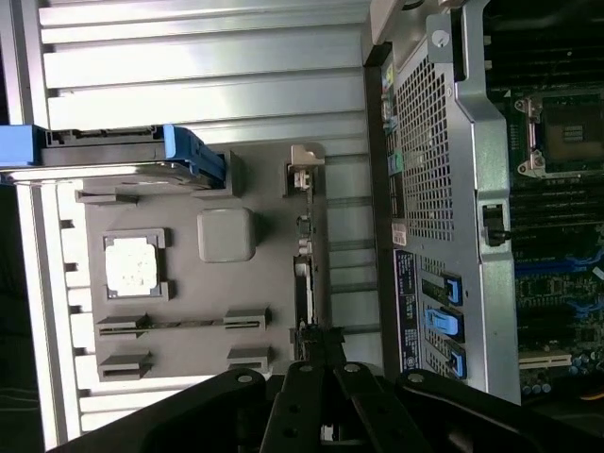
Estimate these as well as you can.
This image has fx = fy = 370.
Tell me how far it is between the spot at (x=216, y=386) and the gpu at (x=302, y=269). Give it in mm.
Approximately 170 millimeters.
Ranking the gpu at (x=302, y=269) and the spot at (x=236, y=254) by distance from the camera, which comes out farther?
The gpu at (x=302, y=269).
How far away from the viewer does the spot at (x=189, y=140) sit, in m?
Approximately 0.185 meters.
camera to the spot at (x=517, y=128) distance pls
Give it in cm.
Approximately 31.9 centimeters.
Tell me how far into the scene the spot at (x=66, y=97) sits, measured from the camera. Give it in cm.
Approximately 33.4 centimeters.
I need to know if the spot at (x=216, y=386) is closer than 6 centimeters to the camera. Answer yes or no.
No.
